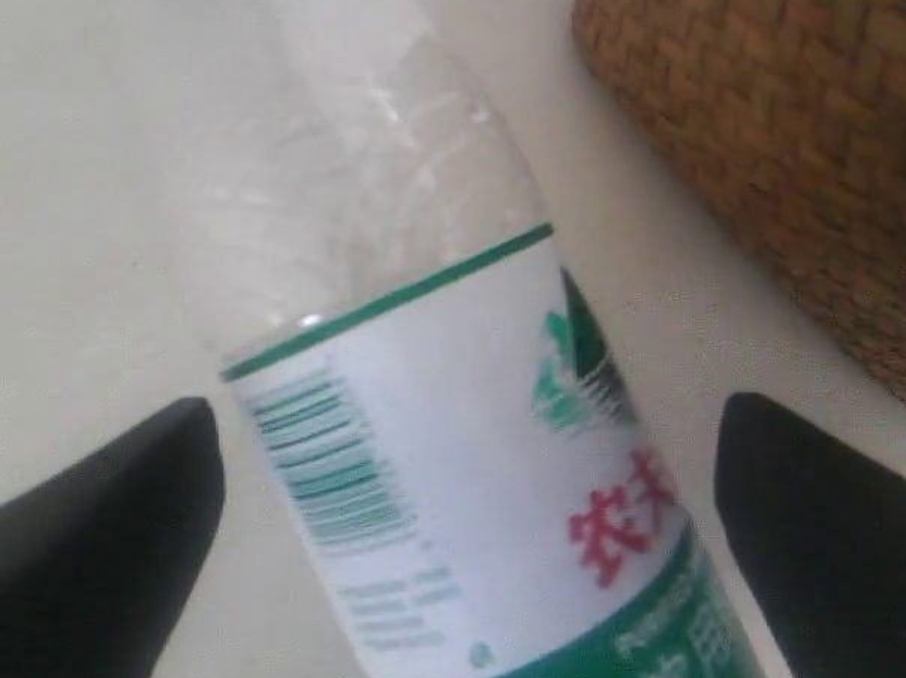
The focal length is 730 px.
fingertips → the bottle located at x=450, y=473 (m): 0.031
